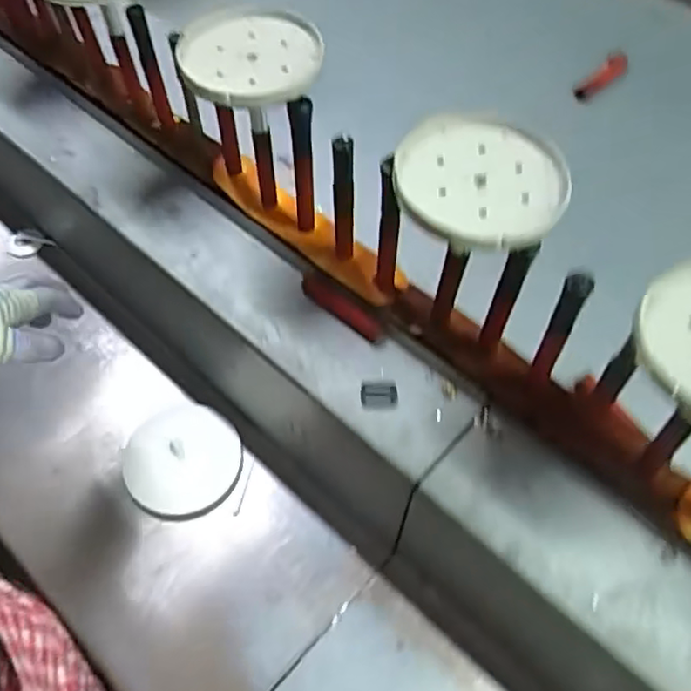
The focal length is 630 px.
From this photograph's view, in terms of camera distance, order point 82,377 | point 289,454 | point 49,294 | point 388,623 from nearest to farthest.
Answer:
point 49,294, point 388,623, point 289,454, point 82,377

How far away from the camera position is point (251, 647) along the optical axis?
0.60 metres

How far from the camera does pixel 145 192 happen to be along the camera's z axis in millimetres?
664

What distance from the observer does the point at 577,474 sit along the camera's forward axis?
0.49 m

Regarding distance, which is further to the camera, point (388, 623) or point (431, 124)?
point (388, 623)

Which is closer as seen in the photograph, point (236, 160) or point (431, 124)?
point (431, 124)

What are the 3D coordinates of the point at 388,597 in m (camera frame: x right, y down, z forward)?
(0.042, 0.249, 0.627)

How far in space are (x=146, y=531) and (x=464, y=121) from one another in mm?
500

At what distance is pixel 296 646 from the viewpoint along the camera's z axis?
600 millimetres

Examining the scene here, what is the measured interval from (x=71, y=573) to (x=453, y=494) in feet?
1.36

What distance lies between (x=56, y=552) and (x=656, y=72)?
2.750ft

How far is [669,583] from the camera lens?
1.503 feet

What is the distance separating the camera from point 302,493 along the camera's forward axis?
2.229 ft

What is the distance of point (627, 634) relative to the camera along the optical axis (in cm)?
44.1

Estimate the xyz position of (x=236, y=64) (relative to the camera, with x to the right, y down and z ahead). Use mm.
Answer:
(-85, -218, 491)

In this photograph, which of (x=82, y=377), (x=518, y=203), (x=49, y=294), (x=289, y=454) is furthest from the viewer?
(x=82, y=377)

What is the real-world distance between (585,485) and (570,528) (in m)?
0.04

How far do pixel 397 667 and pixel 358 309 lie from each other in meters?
0.33

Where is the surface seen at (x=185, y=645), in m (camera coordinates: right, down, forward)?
(-0.153, 0.286, 0.602)

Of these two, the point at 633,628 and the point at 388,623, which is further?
the point at 388,623

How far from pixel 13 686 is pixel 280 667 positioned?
0.27m

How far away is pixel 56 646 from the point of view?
482 mm

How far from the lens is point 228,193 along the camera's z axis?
0.65 meters
